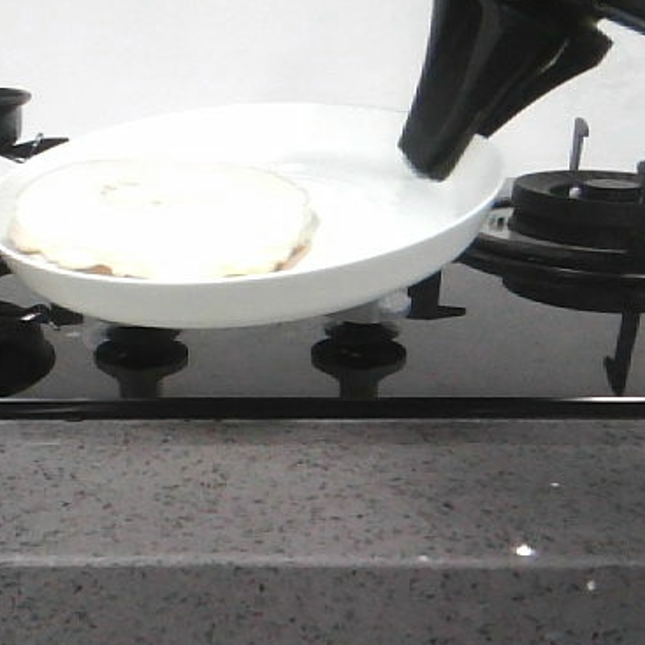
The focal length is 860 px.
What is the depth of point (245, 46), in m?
0.74
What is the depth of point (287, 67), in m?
0.75
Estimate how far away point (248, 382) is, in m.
0.86
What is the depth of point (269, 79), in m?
0.75
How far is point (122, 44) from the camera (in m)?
0.75
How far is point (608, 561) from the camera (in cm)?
23.1
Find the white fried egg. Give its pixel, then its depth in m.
(137, 218), 0.535 m
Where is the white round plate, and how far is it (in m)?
(222, 213), 0.561 m
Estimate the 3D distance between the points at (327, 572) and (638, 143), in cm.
69.3
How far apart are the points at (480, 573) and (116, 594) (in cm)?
9.9
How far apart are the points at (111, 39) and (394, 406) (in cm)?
56.3
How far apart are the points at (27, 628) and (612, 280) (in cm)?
35.0
